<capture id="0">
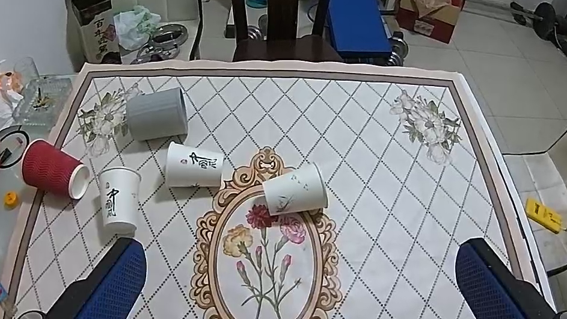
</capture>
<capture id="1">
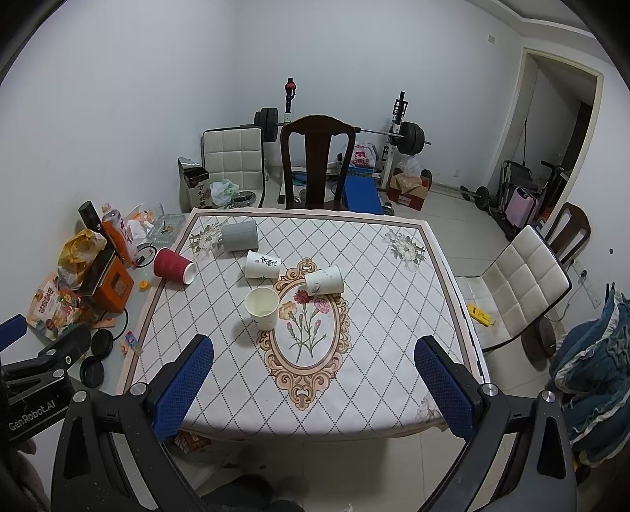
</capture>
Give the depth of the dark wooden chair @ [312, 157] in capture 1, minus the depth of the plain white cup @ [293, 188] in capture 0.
77.0 centimeters.

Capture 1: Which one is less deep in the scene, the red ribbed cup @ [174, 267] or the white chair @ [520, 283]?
The red ribbed cup.

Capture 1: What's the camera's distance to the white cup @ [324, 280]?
59.4 centimeters.

